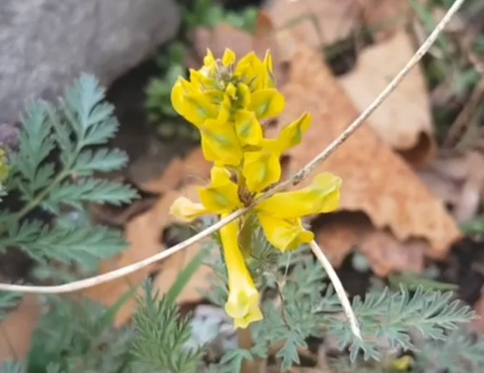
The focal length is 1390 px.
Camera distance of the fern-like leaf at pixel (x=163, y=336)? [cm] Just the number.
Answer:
26.3
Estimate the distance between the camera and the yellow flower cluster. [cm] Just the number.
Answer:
23.8
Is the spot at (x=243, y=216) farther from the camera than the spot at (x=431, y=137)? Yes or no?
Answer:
no
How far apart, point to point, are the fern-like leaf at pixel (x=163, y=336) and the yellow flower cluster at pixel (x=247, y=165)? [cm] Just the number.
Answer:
4.4
